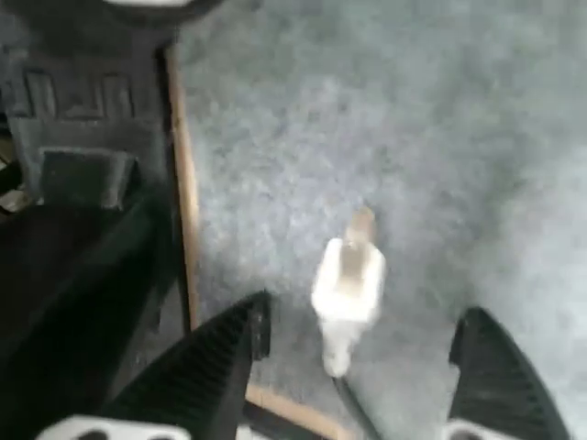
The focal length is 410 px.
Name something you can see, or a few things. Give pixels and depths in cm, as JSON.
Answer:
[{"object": "dark base block", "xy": [83, 165], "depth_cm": 10.2}]

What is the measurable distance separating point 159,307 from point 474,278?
0.09m

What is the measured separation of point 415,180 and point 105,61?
0.08 m

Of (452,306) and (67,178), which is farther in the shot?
(452,306)

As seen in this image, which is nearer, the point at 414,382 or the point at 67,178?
the point at 67,178

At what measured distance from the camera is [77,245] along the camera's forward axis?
0.284ft

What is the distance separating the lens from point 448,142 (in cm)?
10.2

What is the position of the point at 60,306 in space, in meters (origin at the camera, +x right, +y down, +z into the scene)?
(-0.045, 0.016, 0.076)

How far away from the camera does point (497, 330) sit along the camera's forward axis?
0.10 metres

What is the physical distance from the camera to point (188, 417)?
7.8 cm

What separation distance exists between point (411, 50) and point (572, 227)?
6.6 centimetres

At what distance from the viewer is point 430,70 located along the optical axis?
0.310 ft

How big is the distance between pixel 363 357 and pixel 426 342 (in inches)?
0.84

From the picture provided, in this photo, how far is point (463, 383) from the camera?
8.9 centimetres

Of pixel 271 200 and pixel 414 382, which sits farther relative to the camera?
pixel 414 382

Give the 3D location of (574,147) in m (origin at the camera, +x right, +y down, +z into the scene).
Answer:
(0.067, -0.018, 0.102)

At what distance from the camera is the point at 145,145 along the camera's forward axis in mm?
103

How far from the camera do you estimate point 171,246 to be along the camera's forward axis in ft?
0.38
